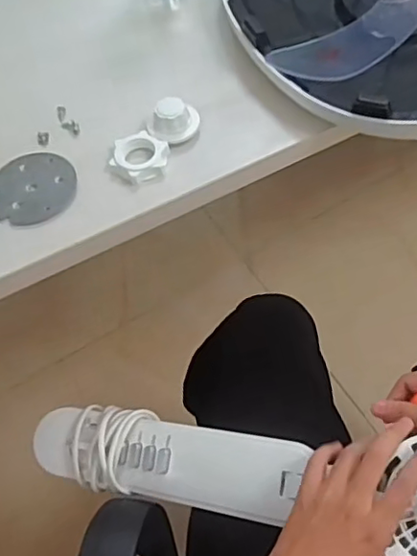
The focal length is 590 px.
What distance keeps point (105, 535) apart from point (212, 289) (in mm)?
934

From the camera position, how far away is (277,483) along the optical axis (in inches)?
20.05

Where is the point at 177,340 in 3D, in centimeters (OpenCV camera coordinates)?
(-7.0, 14.9, 139.9)

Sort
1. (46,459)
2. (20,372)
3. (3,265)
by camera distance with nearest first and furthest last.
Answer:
(3,265) < (46,459) < (20,372)

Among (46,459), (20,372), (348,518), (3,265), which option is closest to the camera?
(348,518)

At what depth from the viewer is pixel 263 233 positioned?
1470 mm

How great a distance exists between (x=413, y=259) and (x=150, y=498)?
1.090 metres

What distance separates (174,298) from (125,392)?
249 millimetres

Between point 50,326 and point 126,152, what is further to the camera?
point 50,326

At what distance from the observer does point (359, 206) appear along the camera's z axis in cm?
151.8

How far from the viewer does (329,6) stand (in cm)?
65.5

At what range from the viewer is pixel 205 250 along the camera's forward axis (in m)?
1.483

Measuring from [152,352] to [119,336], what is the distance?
0.084 metres

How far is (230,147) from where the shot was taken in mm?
585

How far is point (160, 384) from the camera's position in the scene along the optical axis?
1368 millimetres

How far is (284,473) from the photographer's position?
19.94 inches

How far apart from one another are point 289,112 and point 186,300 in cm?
87.5

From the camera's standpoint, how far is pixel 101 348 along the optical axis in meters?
1.368

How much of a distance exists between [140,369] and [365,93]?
3.164 feet

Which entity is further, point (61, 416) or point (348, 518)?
point (61, 416)

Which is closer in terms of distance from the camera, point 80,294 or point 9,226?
point 9,226

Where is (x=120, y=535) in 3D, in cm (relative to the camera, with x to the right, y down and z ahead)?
(-8.0, 23.4, 53.3)

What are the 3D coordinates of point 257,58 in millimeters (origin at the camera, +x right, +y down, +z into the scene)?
(51, -219, 607)
